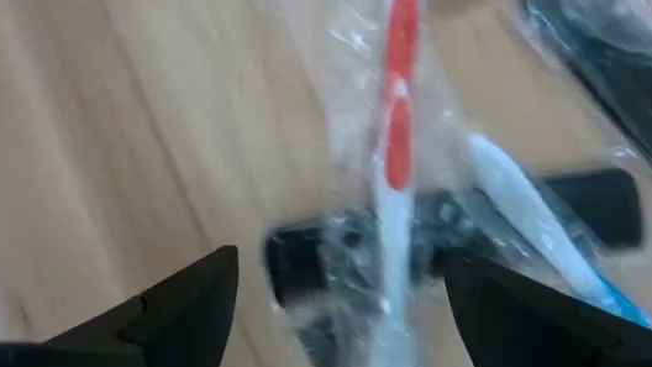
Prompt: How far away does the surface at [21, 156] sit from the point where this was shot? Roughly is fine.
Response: 129 mm.

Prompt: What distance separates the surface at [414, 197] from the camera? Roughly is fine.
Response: 136 mm.

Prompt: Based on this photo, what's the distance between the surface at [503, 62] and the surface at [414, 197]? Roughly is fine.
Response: 55 mm.

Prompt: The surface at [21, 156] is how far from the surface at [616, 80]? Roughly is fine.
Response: 204 mm.

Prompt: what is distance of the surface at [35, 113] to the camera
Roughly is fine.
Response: 130 mm.

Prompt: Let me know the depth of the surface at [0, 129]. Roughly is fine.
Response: 129 mm.

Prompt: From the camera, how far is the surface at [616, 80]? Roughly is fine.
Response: 142 mm.

